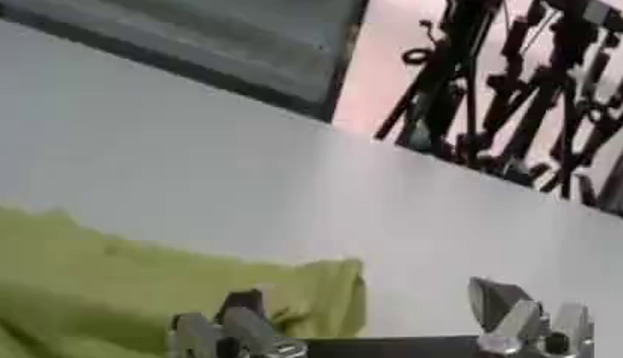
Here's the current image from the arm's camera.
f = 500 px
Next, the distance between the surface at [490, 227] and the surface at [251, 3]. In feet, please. 3.5
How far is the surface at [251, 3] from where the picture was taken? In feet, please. 4.4
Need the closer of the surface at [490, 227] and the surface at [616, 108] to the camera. surface at [490, 227]
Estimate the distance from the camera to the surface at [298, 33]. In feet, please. 4.5
